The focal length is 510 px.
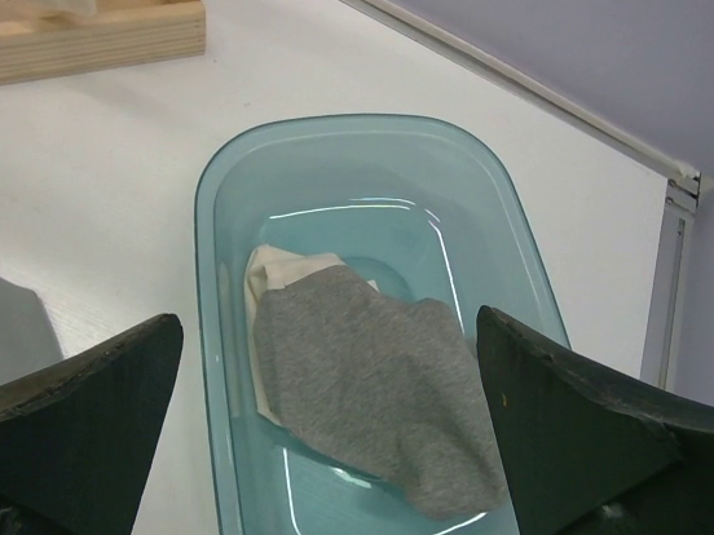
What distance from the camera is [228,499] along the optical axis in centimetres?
29.9

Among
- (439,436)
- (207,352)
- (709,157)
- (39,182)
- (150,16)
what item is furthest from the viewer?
(709,157)

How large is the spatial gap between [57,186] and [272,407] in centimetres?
25.3

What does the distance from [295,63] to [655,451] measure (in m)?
0.526

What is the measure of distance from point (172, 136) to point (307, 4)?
0.233 metres

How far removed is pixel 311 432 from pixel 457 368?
109mm

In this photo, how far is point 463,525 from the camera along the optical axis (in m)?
0.348

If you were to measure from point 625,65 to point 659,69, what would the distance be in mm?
34

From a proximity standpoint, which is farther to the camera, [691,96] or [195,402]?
[691,96]

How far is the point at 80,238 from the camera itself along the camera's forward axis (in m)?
0.399

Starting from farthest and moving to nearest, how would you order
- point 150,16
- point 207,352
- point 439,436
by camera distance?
1. point 150,16
2. point 439,436
3. point 207,352

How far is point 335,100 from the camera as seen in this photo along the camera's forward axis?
0.518 m

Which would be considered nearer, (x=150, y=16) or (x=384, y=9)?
(x=150, y=16)

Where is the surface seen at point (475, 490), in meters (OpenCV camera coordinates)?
(0.075, 0.142, 0.330)

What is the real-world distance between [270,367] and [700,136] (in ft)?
1.843

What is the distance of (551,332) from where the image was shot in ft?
1.241

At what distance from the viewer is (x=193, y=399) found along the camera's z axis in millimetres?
376

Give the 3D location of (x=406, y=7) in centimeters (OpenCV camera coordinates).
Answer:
(5.9, -31.2, 60.3)

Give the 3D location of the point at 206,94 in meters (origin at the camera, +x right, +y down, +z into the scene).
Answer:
(-0.144, -0.165, 0.481)

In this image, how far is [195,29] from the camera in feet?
1.533

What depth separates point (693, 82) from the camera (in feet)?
1.794

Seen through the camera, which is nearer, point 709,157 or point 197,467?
point 197,467

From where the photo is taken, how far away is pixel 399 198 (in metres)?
0.457
